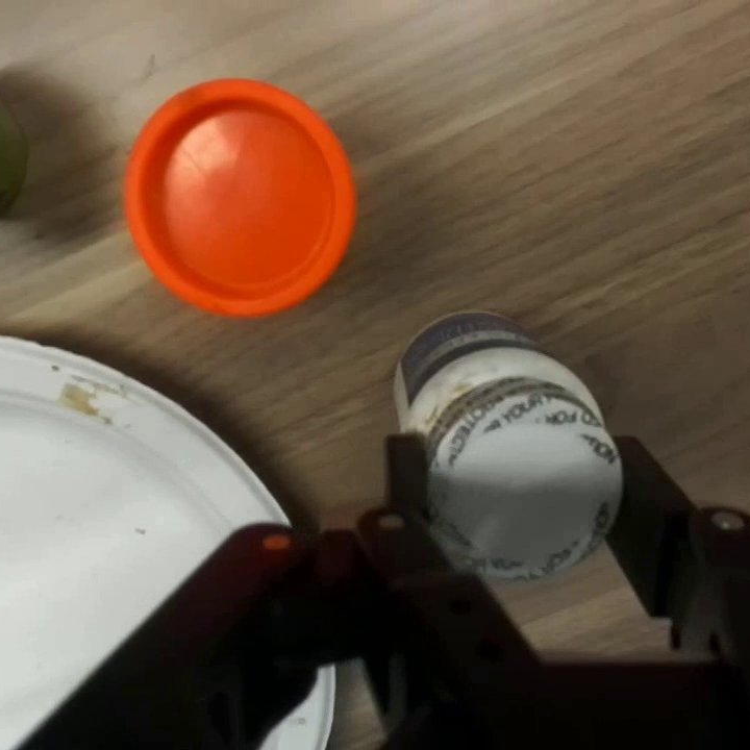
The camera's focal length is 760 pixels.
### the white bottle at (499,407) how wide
Just about 3.6 cm.

